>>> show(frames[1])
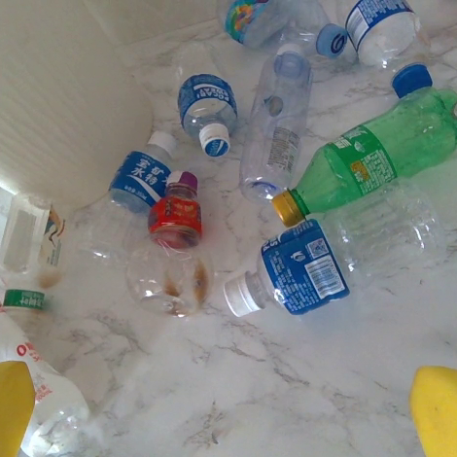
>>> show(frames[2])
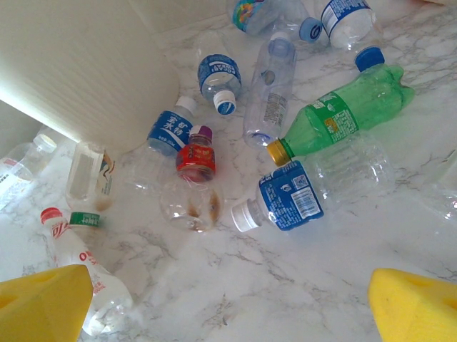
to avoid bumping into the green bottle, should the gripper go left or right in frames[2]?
Left

